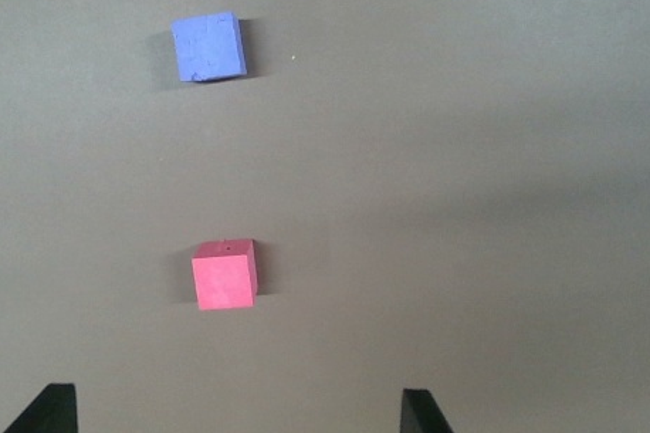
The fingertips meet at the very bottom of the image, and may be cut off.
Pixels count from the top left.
Prompt: How long is a straight line from the fingertips to the purple block at <207, 41> (centimetres)?
Response: around 44 cm

Prompt: Ignoring left-right and up-down, how far ahead of the fingers along the approach axis is the red block at <223, 263> (centimetres)?
Response: around 42 cm

Prompt: Tell me whether the red block at <223, 263> is left or right of the end effector.
Response: left

